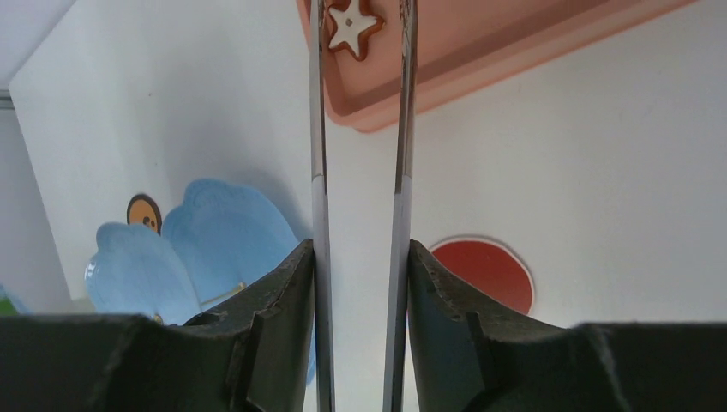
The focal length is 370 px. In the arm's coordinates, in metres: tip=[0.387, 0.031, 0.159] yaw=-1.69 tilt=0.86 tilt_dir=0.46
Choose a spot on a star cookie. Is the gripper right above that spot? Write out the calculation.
Star cookie: pixel (352, 26)
Going straight down, the gripper lands at: (470, 193)
Offset right in the image ~ -0.086 m
Offset up in the image ~ 0.121 m
Image right, in the arm's axes = (cos(yaw), sin(yaw)) = (cos(-1.69), sin(-1.69)) = (-0.119, -0.993)
Image up, in the arm's axes = (-sin(yaw), cos(yaw)) = (0.993, -0.119)
Move = offset right * image right + offset up * image up = -0.086 * (-0.119, -0.993) + 0.121 * (0.993, -0.119) = (0.130, 0.071) m
Goal = tip + move = (0.387, 0.031) + (0.130, 0.071) = (0.517, 0.102) m
Distance to move = sqrt(0.130**2 + 0.071**2) = 0.148 m
Lined up (within 0.02 m)? 0.148 >= 0.02, so no
